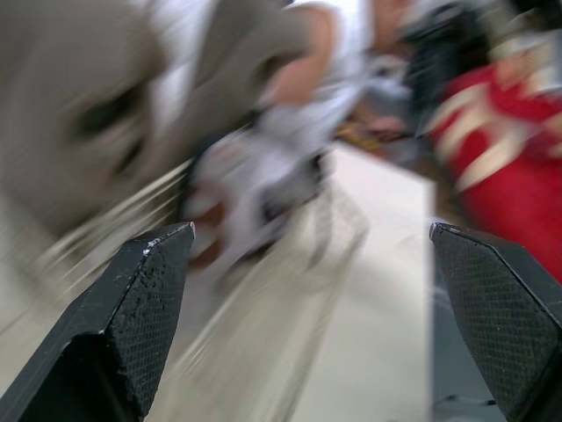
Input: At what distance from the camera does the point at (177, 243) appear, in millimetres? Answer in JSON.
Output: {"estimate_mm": 88}
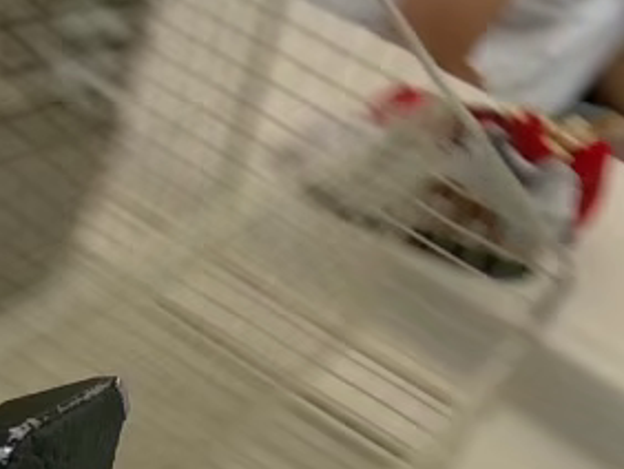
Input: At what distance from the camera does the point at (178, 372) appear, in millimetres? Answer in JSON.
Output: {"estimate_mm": 362}
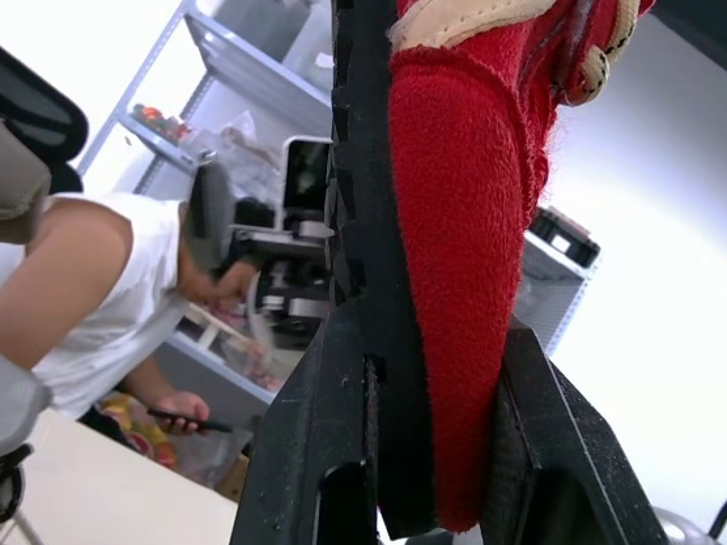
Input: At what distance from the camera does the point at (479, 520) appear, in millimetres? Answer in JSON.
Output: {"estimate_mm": 74}
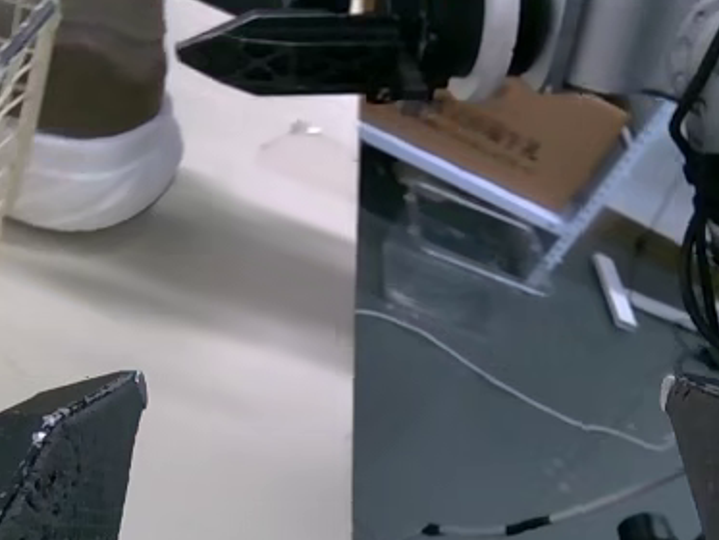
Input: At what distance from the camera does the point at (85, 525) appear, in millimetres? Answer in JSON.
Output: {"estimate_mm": 77}
